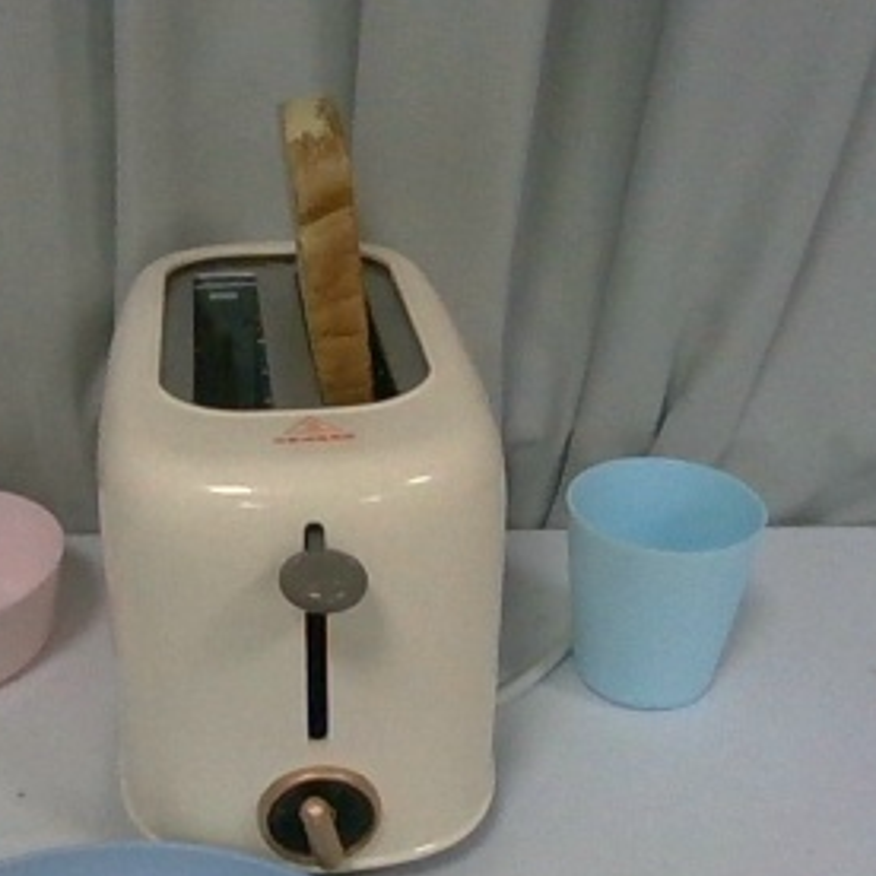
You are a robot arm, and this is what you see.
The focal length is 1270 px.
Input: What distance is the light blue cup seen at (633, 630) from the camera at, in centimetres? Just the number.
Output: 49.0
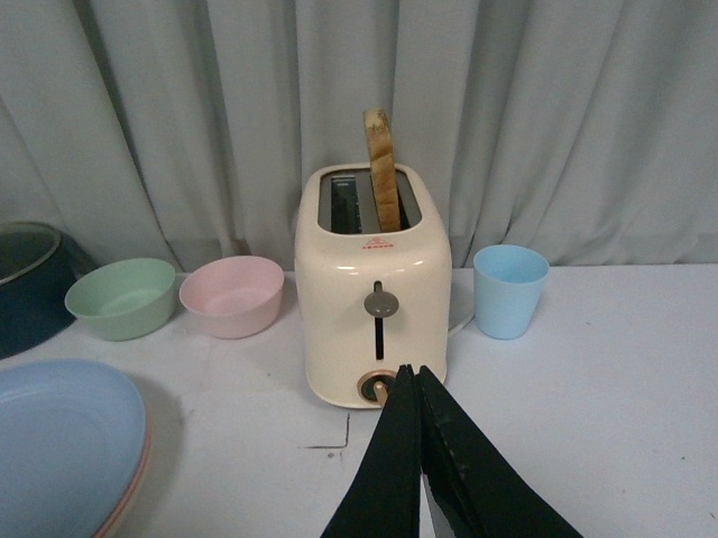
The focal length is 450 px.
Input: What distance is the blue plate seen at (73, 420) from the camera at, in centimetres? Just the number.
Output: 39.9
